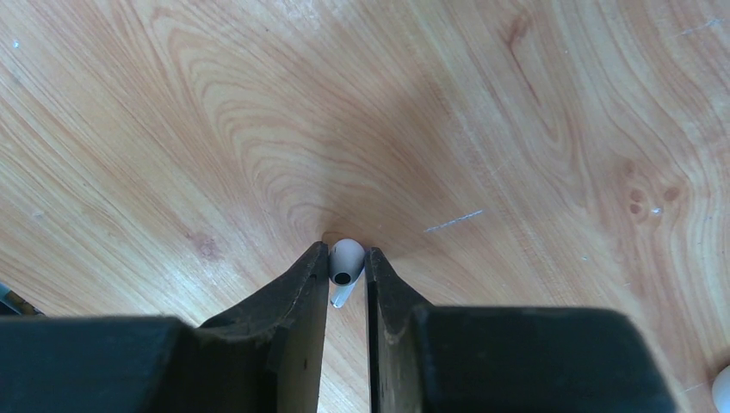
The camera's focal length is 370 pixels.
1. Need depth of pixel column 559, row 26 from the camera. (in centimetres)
10.3
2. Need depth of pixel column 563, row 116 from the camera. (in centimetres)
11.6
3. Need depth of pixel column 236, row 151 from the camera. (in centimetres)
13.5
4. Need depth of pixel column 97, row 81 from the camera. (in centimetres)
12.7
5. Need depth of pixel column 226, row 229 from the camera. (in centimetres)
15.4
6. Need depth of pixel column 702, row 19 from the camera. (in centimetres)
9.9
